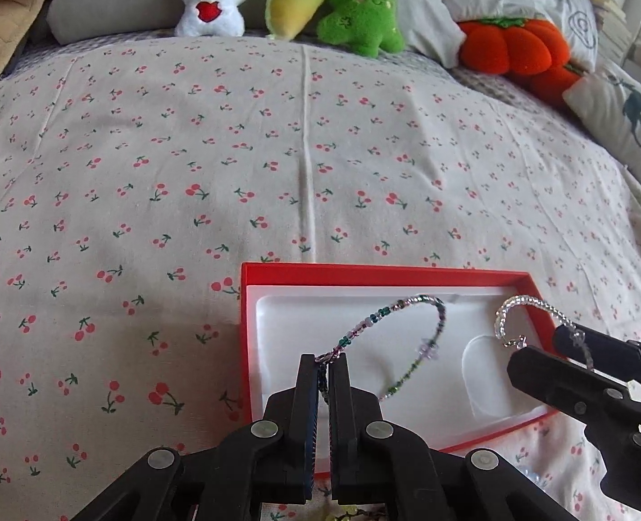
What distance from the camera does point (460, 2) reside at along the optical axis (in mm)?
597

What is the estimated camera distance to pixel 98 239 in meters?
0.197

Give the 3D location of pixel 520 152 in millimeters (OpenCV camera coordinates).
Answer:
(281, -156, 385)

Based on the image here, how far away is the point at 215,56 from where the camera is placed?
0.326 metres

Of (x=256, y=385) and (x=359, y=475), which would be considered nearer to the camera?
(x=359, y=475)

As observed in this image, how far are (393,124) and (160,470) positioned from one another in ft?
1.188

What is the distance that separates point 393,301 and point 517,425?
93 millimetres

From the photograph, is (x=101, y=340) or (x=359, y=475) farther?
(x=101, y=340)

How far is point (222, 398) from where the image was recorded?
15.5 centimetres

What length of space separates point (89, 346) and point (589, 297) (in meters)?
0.430

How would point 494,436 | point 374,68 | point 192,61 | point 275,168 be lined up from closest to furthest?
point 494,436, point 275,168, point 192,61, point 374,68

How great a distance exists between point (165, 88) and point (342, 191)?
0.757 feet

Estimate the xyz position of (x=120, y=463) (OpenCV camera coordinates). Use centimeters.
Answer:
(-10.0, 9.9, 11.8)

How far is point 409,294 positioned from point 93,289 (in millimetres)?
193

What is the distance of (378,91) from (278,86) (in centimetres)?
11.9

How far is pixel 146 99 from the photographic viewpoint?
28.7 cm

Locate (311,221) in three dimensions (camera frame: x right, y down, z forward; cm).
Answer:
(-0.7, -2.8, 24.2)

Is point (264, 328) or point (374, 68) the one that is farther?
point (374, 68)

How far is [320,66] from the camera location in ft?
1.171

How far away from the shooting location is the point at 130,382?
0.145 meters

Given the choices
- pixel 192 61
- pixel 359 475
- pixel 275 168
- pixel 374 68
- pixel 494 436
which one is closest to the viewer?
pixel 359 475

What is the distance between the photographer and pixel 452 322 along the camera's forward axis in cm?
17.6

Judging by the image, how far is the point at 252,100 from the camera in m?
0.315
